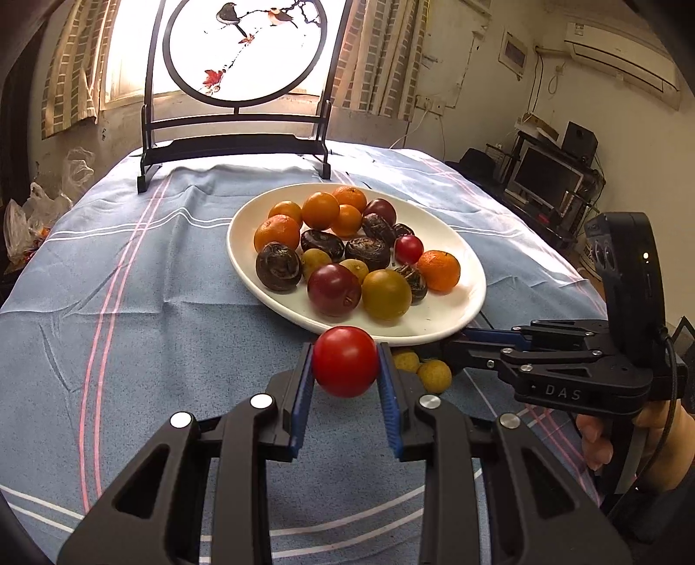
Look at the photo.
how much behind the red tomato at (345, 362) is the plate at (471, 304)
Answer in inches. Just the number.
4.3

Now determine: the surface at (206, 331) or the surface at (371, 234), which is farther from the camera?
surface at (371, 234)

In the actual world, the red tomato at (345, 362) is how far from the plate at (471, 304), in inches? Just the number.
6.1

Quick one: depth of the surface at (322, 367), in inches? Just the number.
4.2

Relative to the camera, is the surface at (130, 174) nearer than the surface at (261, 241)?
No

